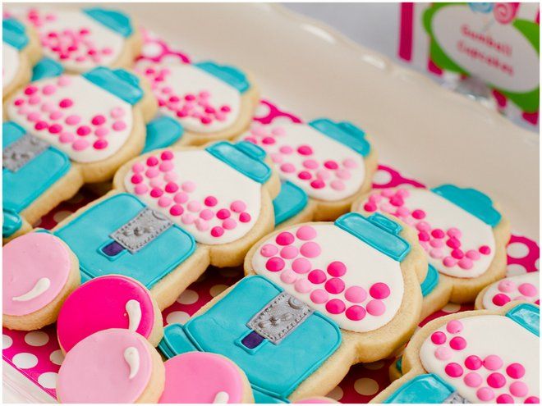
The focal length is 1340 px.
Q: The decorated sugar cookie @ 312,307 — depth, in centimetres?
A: 43.6
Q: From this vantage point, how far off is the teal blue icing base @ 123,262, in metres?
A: 0.450
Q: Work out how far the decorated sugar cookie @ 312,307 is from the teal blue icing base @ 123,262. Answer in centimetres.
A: 6.6
